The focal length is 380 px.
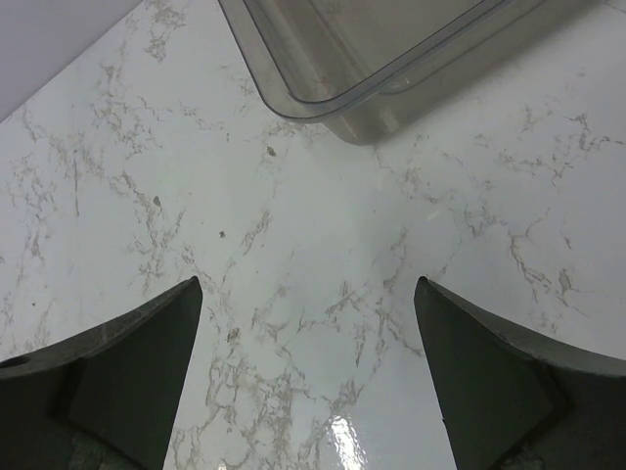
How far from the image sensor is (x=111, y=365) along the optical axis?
0.084 metres

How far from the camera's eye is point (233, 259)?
30.4cm

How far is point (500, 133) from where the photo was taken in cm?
24.2

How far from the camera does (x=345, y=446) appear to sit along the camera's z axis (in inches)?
8.88

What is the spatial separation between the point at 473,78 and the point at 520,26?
0.151 feet

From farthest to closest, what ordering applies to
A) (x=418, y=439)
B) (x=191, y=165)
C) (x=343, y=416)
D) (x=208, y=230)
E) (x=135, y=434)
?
(x=191, y=165), (x=208, y=230), (x=343, y=416), (x=418, y=439), (x=135, y=434)

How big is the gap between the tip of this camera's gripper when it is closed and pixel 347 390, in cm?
11.6

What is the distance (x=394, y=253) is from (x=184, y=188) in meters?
0.209

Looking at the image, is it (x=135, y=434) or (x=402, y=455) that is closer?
(x=135, y=434)

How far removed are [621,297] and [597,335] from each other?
0.023m

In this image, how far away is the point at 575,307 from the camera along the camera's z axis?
0.197 m

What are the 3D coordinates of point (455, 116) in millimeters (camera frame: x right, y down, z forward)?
(98, -82, 259)

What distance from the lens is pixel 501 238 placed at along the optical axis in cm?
22.3

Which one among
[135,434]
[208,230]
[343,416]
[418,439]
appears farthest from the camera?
[208,230]

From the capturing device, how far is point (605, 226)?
0.202 meters

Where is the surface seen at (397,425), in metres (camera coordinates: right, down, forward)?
(0.049, 0.108, 0.217)

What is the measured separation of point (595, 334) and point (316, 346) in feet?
0.506

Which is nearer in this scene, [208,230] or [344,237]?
[344,237]

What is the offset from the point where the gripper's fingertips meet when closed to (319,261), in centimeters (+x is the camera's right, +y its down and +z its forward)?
(0.8, -0.2, 12.2)

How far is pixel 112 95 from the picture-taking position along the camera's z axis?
0.462 metres

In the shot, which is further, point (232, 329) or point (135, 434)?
point (232, 329)

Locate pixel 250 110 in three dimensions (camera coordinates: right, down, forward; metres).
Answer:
(-0.055, -0.115, 0.348)

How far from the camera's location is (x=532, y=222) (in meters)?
0.218

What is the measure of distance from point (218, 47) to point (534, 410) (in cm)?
42.4

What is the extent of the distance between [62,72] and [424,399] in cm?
62.5

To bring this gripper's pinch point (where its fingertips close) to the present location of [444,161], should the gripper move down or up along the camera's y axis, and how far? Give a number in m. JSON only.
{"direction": "up", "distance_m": 0.070}

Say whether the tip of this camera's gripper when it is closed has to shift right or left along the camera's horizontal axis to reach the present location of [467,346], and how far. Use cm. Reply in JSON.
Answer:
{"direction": "right", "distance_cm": 4.4}
